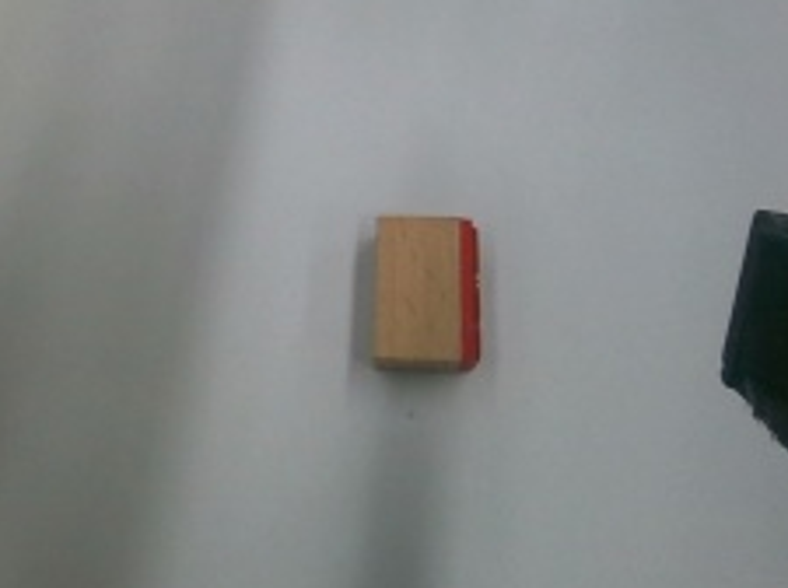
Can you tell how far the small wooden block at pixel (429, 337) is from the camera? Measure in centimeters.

Relative to the camera, the small wooden block at pixel (429, 337) sits at a depth of 17.5 centimetres.

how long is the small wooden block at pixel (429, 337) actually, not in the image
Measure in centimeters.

Taking its longest dimension, the small wooden block at pixel (429, 337) measures about 3.6 centimetres.

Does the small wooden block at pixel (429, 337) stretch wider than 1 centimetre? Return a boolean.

True

